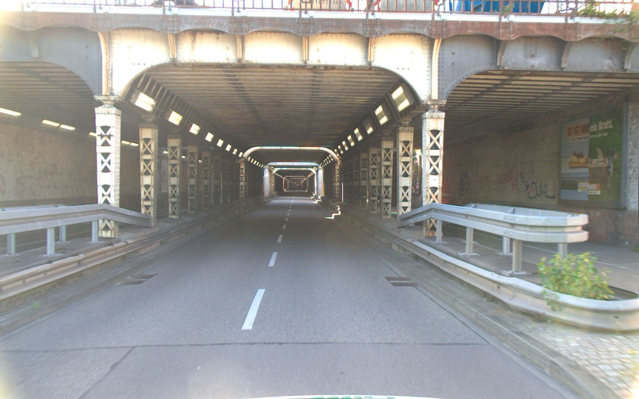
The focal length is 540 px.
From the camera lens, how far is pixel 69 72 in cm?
1380

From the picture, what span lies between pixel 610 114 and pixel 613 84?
1.22 metres

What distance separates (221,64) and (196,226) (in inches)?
361

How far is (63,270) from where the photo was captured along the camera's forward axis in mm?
9081

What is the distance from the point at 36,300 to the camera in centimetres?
814

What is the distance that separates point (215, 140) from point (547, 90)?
53.7 ft

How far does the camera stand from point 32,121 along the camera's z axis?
20495 mm

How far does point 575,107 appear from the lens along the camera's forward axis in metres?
18.3

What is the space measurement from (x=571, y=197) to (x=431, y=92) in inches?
320

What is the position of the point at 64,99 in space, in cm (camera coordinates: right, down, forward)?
(-858, -305, 1769)

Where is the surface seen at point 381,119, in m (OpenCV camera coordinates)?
(1.99, -2.58, 18.98)

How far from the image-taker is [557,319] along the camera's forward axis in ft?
20.1

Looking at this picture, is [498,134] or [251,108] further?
[498,134]

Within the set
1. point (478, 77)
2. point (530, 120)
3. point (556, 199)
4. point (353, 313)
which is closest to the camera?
point (353, 313)

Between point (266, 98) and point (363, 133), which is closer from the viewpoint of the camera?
point (266, 98)

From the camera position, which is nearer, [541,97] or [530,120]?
[541,97]

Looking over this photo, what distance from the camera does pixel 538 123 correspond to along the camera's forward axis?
20981 mm

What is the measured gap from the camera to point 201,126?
880 inches

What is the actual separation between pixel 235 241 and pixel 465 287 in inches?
446

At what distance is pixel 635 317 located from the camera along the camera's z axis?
5801mm

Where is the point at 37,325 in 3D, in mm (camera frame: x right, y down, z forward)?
(-3730, 1601, 6965)

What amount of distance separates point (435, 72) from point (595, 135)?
701 cm

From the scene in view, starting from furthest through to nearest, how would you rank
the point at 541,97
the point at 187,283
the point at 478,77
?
the point at 541,97 > the point at 478,77 > the point at 187,283
